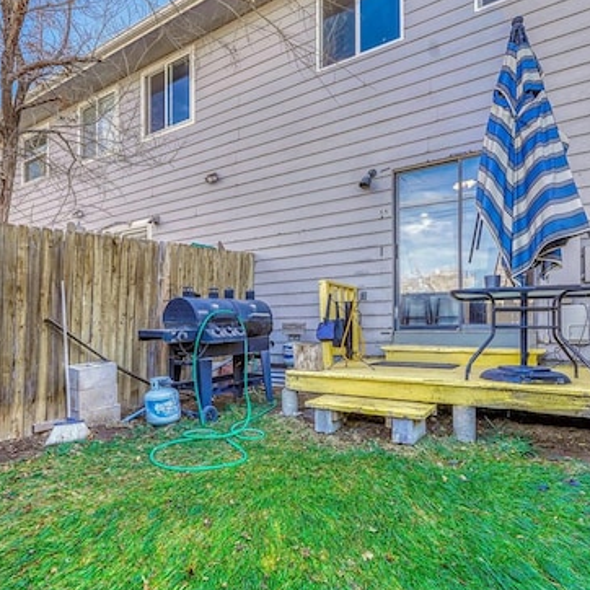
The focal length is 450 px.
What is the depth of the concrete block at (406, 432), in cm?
335.2
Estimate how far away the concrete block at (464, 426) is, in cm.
334.4
